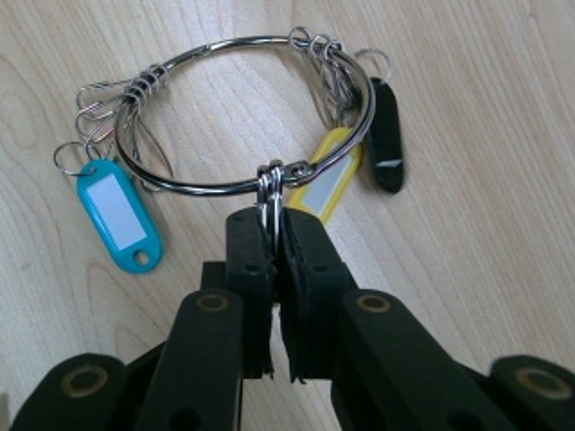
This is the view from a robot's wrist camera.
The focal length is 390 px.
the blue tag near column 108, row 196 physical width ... 0.018 m
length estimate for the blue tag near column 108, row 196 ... 0.046 m
